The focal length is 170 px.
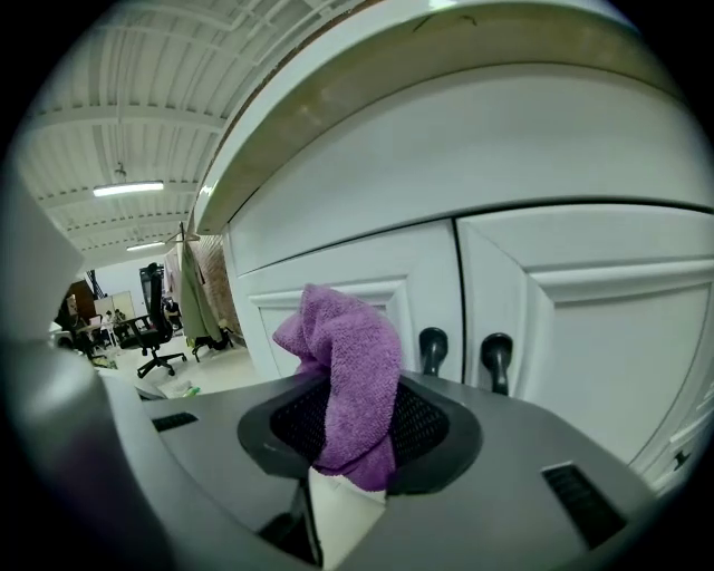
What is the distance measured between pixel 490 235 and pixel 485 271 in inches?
0.67

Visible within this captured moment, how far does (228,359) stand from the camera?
1353 millimetres

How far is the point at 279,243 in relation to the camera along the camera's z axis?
5.78 inches

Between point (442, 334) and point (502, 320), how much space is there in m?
0.032

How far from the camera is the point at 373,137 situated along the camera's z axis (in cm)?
8.2

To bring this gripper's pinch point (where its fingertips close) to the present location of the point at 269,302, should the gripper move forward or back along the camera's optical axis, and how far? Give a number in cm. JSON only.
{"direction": "forward", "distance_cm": 7.3}

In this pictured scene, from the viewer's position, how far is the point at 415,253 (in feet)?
0.286

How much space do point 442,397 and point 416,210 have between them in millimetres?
90

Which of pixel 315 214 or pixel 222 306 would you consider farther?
pixel 222 306

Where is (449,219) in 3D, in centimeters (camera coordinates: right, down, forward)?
(4.4, -3.3, 7.5)

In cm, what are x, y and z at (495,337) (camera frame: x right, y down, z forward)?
(6.9, 2.6, 7.0)

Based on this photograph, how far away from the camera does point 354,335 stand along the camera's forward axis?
0.264ft

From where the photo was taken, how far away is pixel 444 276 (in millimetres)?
81

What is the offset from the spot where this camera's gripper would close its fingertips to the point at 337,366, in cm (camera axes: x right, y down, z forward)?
(-0.4, -1.5, -3.2)

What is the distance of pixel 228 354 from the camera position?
1489mm

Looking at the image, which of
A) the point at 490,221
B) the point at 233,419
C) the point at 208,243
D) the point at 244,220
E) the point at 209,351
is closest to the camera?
the point at 233,419

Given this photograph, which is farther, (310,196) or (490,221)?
(310,196)

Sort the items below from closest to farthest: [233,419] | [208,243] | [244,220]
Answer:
[233,419]
[244,220]
[208,243]

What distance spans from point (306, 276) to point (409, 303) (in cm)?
8.6

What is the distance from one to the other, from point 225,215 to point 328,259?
0.669 feet

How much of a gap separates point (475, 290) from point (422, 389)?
0.054 metres

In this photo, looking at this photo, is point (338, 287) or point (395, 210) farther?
point (338, 287)

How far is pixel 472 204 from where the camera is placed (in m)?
0.066

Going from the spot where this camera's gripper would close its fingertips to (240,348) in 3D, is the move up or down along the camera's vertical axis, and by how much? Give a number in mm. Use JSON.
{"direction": "down", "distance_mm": 658}

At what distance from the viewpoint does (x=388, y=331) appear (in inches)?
3.35

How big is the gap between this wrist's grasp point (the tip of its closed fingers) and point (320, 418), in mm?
38

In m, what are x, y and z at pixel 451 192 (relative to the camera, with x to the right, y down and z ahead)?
(0.044, -0.046, 0.070)
